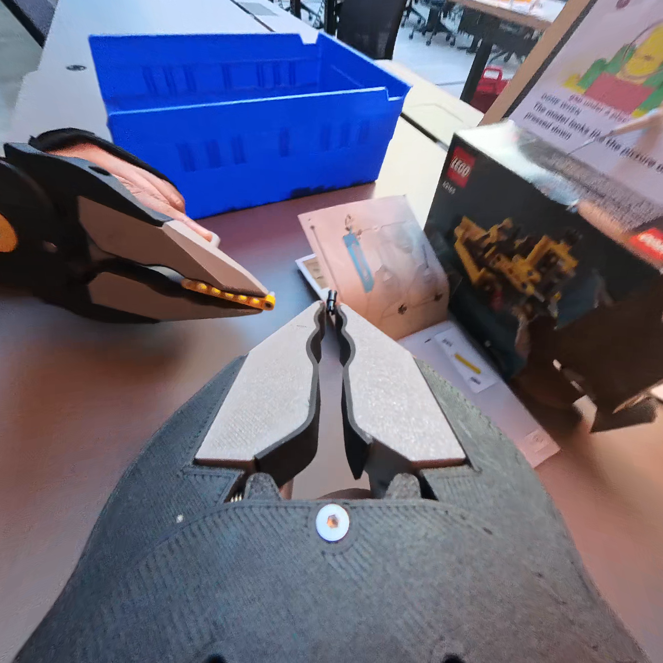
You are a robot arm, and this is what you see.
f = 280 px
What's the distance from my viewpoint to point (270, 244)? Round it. 29 centimetres.
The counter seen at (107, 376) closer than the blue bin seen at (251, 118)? Yes.
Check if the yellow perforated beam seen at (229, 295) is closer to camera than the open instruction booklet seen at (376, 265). Yes.
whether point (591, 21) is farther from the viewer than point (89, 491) Yes.
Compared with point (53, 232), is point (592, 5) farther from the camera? Yes.
